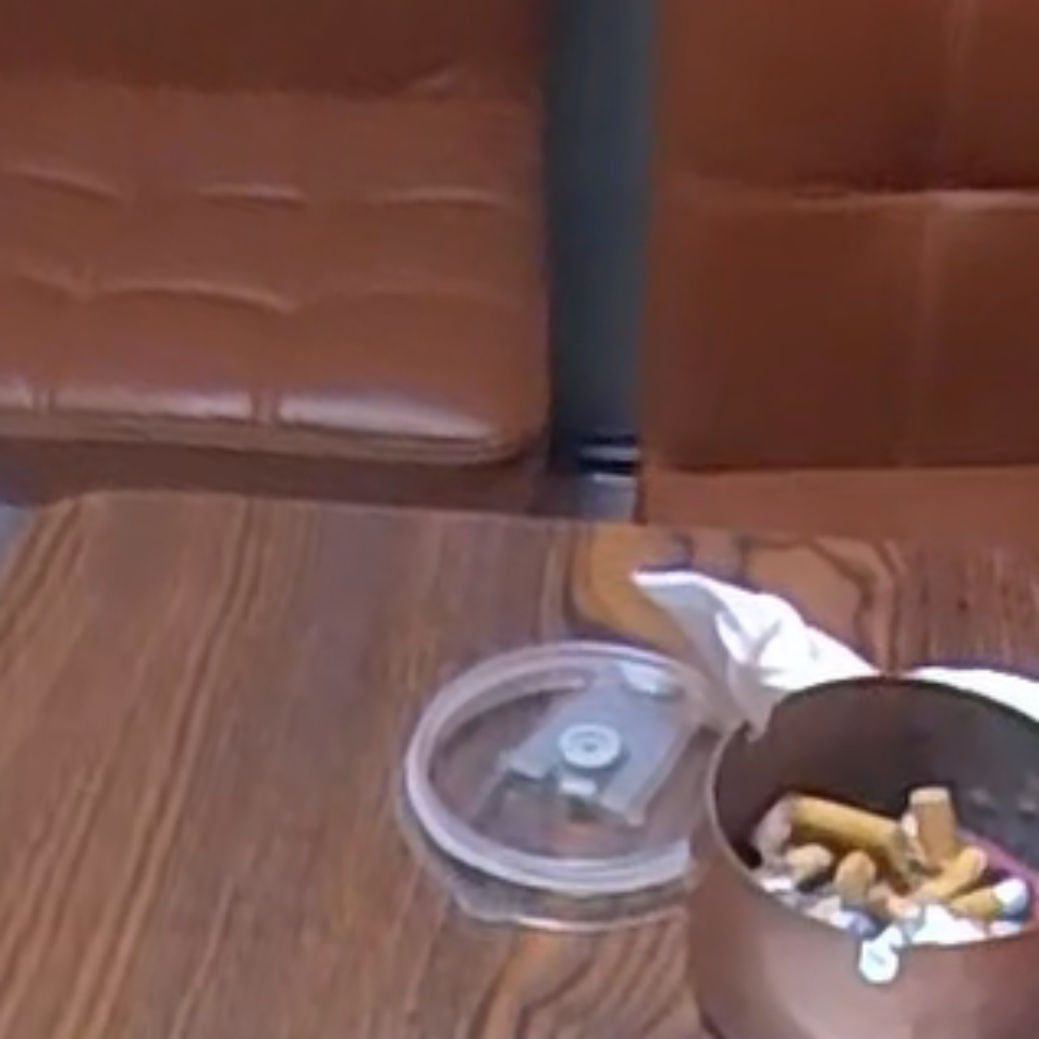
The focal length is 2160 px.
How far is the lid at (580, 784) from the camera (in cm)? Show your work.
Edge pixels: (399, 780), (705, 780)
Physical size ≈ 7.1 cm
Size in the image = 705 − 399 = 306 px
Depth = focal length × physical size / size in the image = 2160 × 7.1 / 306 = 50.1 cm
